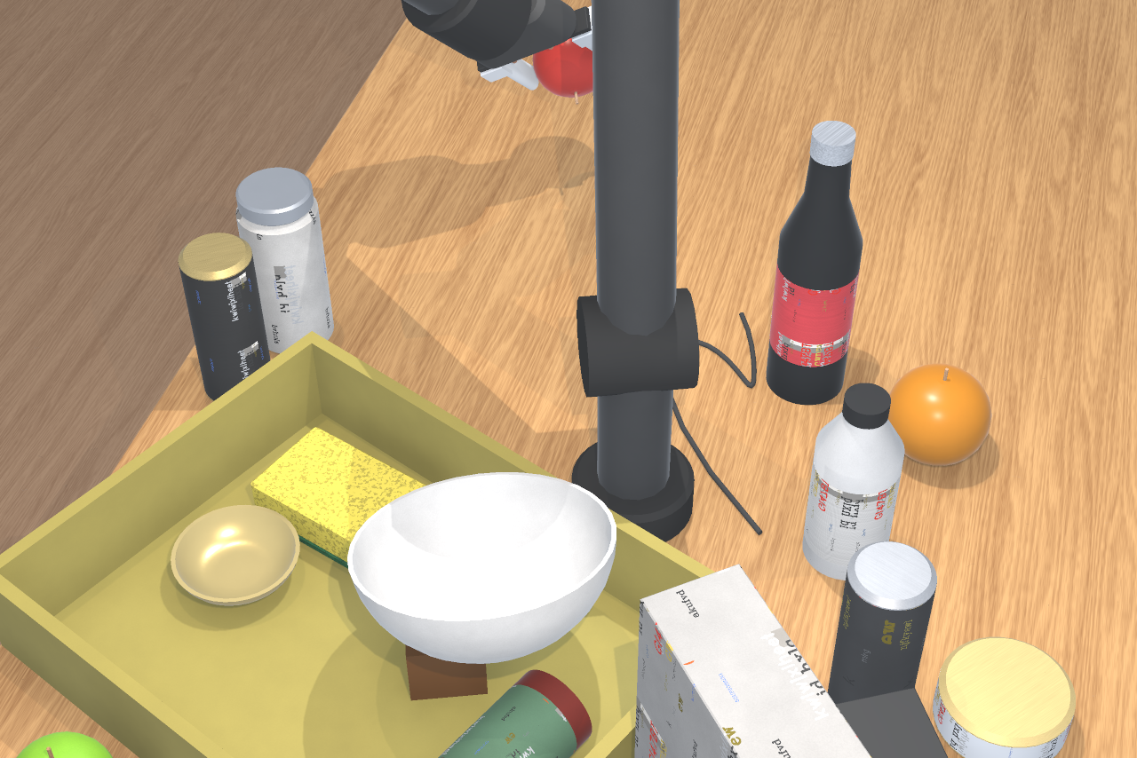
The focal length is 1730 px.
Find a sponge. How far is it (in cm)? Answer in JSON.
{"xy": [329, 491], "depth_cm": 120.5}
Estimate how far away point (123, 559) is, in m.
1.202
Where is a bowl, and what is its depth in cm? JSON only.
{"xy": [484, 564], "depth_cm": 113.2}
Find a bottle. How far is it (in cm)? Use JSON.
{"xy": [853, 481], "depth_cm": 112.6}
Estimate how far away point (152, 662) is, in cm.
114.2
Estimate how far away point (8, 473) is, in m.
2.249
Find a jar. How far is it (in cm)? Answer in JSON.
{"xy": [286, 254], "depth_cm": 128.8}
